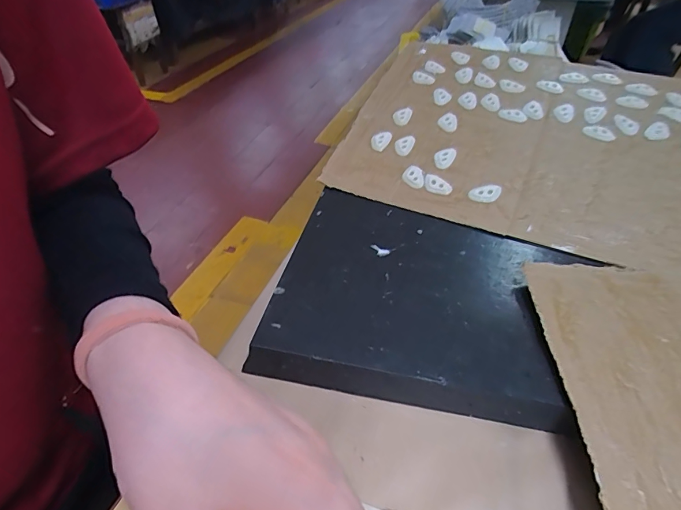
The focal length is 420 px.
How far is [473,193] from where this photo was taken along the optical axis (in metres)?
0.34

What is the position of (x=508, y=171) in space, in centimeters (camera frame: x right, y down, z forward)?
(13.8, -6.9, 34.8)

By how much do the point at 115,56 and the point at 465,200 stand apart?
26.3 centimetres

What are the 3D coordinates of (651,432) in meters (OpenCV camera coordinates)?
(0.146, 0.084, 0.198)

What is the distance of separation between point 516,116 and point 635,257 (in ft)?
0.55

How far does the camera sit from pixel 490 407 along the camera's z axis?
23.0 centimetres

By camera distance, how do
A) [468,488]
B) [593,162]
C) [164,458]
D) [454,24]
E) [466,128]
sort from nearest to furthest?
[164,458]
[468,488]
[593,162]
[466,128]
[454,24]

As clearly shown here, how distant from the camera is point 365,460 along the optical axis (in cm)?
22.0

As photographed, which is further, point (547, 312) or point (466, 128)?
point (466, 128)

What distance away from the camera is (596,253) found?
0.956 ft

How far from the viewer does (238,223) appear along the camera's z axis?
59.35 inches

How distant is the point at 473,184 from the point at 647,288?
140 millimetres

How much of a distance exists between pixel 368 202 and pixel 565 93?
217 mm

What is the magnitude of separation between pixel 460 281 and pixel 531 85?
0.776 ft

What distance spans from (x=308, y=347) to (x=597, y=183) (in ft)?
0.84

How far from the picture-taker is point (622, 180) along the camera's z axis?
32.4 cm

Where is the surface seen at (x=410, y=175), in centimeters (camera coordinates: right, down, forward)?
(6.0, -6.7, 35.8)

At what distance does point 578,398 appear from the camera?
0.698 feet

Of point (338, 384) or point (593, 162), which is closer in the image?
point (338, 384)

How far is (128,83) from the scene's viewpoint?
277 millimetres

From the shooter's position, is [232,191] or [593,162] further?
[232,191]

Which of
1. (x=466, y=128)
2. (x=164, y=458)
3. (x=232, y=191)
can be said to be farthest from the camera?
(x=232, y=191)

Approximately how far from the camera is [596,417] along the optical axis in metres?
0.20
